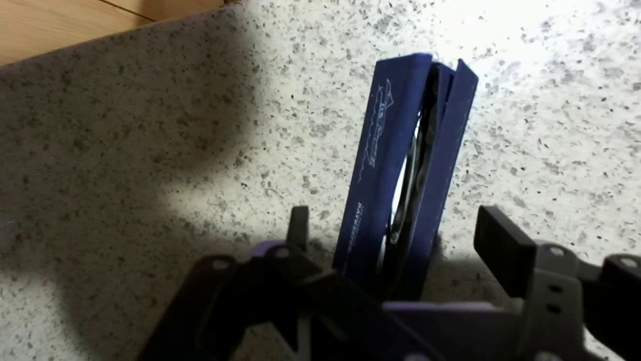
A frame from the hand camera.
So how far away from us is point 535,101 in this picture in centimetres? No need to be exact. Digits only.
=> 24
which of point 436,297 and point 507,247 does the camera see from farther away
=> point 436,297
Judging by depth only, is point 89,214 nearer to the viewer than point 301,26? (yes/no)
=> No
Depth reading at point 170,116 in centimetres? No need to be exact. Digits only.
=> 30
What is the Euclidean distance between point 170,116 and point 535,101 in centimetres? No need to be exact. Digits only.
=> 27
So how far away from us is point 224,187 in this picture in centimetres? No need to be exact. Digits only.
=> 30
